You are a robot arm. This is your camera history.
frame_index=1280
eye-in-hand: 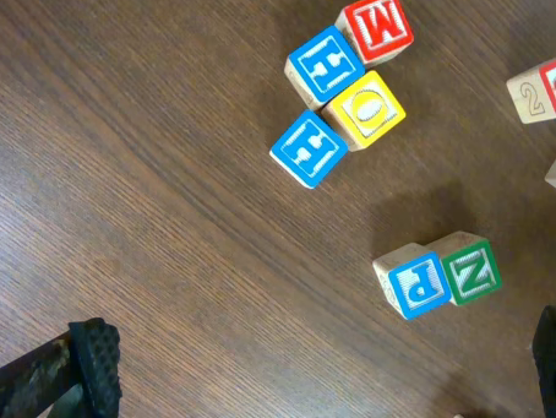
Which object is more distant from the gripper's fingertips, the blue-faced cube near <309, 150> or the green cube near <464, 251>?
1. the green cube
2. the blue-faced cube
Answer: 1
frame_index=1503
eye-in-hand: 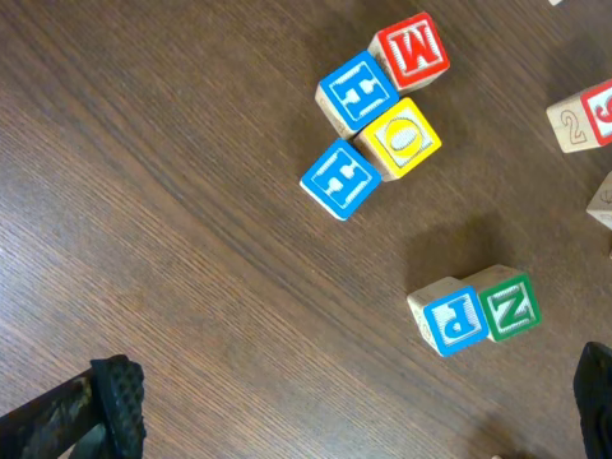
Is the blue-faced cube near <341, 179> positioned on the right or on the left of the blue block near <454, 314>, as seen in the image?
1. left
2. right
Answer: 1
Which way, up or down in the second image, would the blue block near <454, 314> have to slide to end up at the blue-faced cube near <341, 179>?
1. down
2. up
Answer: 2
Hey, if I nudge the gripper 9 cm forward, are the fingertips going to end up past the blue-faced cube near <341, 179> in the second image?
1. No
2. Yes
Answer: 1
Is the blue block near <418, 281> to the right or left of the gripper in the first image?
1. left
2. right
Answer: 2
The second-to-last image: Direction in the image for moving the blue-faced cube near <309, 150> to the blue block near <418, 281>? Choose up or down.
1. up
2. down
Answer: 2
